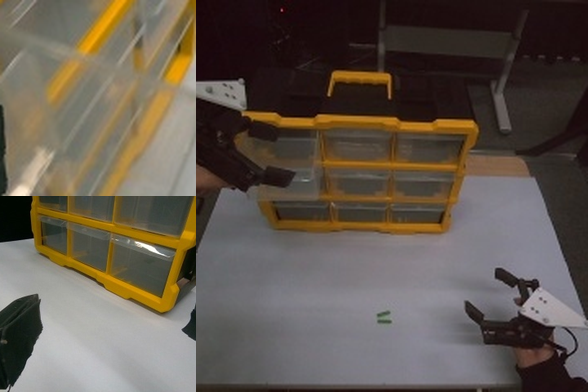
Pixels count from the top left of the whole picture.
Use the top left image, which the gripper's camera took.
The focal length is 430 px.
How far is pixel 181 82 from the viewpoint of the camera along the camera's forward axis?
50.3 centimetres

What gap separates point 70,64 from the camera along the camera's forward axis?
0.158 m

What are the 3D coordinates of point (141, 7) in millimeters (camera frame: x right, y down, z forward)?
(31, -63, 298)

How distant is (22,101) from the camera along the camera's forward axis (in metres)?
0.172

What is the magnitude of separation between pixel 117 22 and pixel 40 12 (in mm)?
86

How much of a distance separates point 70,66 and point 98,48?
11.4 cm

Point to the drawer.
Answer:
(167, 185)

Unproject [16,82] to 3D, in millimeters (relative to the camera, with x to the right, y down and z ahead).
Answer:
(-29, -6, 164)

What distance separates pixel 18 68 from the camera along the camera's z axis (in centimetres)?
16.1

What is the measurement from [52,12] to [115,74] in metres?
0.079

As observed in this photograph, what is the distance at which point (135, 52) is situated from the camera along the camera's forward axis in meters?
0.335

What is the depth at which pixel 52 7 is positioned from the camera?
8.48 inches

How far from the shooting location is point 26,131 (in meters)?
0.182

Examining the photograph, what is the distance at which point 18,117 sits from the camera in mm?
173
